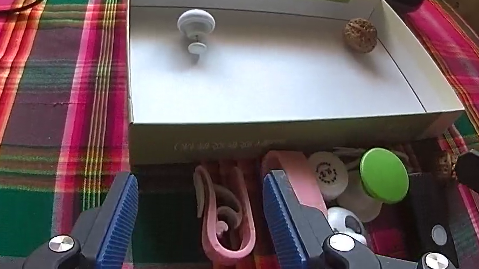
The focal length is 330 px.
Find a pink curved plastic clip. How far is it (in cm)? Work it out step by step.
Location: (224, 211)
Edges: (200, 217), (251, 210)
Apparent span = sqrt((251 - 200)^2 + (217 - 210)^2) = 51 px
True span ≈ 2.3 cm
Depth = focal length * true span / apparent span = 330 * 2.3 / 51 = 14.9 cm
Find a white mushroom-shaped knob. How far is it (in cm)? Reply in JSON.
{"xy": [194, 23], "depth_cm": 22.5}
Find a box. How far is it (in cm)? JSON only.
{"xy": [278, 79], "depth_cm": 22.6}
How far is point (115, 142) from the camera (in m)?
0.175
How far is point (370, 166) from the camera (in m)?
0.154
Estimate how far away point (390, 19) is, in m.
0.271
